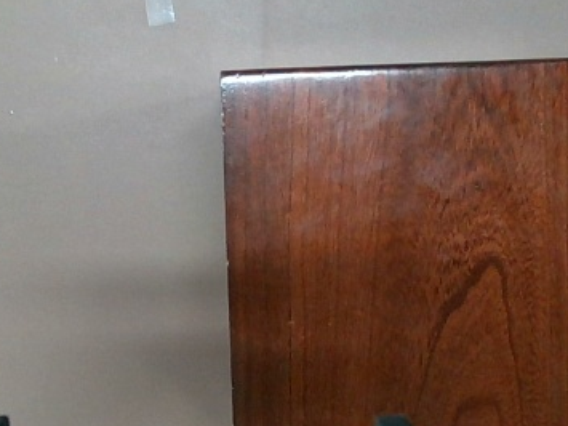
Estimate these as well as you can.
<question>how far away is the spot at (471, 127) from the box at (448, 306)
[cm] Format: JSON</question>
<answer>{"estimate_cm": 10.7}</answer>
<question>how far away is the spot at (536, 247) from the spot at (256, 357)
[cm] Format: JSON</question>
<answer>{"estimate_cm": 17.9}</answer>
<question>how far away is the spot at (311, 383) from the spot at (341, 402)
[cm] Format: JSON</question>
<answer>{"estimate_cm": 2.3}</answer>
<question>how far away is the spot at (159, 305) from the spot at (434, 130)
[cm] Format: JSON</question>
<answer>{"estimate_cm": 32.7}</answer>
